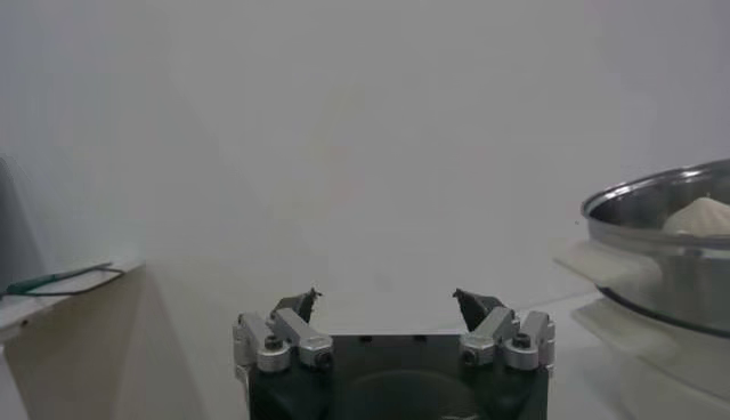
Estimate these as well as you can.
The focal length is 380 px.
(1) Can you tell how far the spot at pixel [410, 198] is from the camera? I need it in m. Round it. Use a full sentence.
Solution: The spot at pixel [410, 198] appears at a camera distance of 0.65 m.
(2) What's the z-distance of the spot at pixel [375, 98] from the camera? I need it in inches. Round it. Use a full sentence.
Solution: The spot at pixel [375, 98] appears at a camera distance of 24 in.
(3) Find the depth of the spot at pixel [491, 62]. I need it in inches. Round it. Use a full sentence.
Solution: The spot at pixel [491, 62] has a depth from the camera of 24 in.
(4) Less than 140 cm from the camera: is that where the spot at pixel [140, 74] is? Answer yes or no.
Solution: yes
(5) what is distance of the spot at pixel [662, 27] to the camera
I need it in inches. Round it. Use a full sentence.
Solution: The camera sees the spot at pixel [662, 27] at a depth of 23 in.
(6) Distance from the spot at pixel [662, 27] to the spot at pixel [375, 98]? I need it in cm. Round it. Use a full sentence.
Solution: distance from the spot at pixel [375, 98] to the spot at pixel [662, 27] is roughly 46 cm
